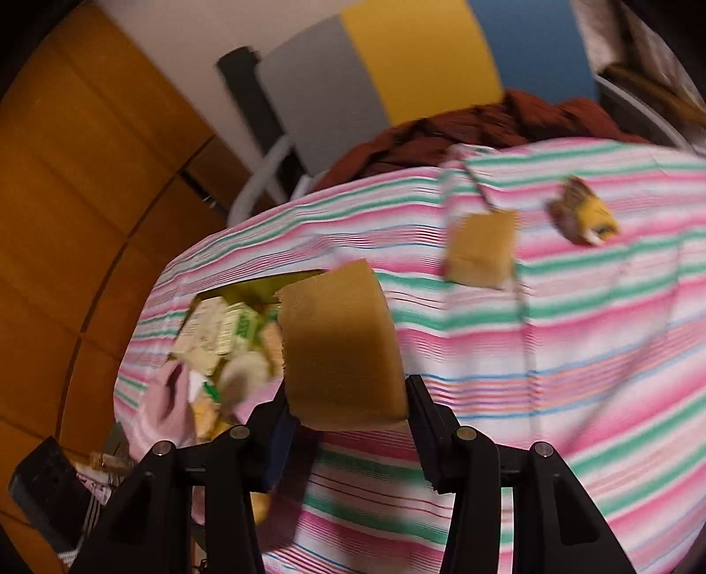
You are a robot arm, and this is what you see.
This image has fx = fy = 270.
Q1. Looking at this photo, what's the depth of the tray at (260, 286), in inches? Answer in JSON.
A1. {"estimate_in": 12.4}

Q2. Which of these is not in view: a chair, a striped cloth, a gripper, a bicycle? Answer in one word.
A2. Bicycle

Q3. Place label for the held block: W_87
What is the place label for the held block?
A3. The place label for the held block is W_87.

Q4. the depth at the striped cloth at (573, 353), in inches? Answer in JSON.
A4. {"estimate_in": 6.2}

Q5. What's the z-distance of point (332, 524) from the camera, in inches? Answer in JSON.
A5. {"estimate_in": 6.8}

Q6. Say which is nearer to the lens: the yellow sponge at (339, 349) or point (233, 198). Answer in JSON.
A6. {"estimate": "yellow sponge at (339, 349)"}

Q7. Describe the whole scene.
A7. A two-fingered black gripper is holding a tan block above a table with a pink, green and white striped cloth. Another tan block and a small yellow and brown item lie on the cloth, and a container of mixed items sits on the left. Behind the table is a chair with a grey, yellow and blue back and a dark reddish garment on it, and there are brown wooden panels to the left.

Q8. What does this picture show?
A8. A black gripper holds a tan block over a table covered with a striped cloth, beside a container full of assorted items.

